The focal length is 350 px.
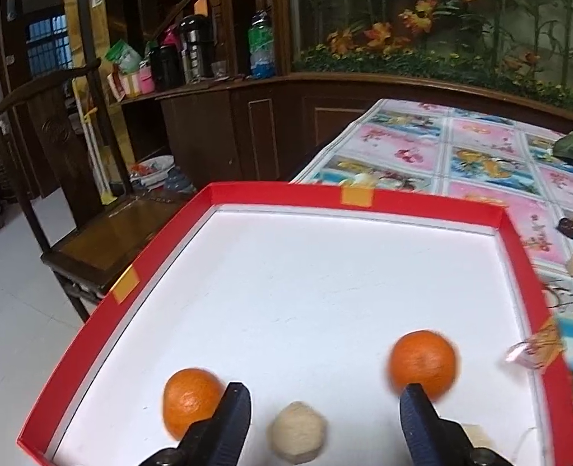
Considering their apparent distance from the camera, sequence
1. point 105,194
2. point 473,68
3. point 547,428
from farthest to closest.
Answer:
point 105,194 → point 473,68 → point 547,428

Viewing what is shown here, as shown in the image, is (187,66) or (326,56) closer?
(326,56)

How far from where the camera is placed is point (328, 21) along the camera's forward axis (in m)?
1.309

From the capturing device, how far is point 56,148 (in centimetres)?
85.4

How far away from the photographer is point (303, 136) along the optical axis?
5.113ft

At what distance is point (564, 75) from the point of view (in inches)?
38.56

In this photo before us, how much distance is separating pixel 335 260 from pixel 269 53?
1409 mm

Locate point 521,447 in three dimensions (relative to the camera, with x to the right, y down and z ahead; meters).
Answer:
(0.110, 0.096, 0.110)

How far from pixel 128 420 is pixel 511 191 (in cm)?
43.6

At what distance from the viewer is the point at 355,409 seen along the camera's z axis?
144mm

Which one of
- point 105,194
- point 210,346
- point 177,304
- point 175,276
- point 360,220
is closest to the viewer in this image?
point 210,346

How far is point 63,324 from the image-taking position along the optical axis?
1.312 m

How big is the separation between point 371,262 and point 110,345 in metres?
0.184

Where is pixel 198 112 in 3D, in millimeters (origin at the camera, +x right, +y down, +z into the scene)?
(-414, -570, 1511)

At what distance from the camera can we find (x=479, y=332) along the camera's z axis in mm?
173

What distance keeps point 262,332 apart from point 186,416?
0.078m

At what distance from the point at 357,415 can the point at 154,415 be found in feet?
0.340

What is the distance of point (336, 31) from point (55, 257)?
135.4 cm

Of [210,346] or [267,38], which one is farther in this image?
[267,38]

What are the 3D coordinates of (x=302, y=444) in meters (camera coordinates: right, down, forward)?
(0.005, 0.084, 0.120)

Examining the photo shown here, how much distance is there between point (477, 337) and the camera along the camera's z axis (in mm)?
171

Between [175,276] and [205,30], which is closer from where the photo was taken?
[175,276]

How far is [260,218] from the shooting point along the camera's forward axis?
11.83 inches
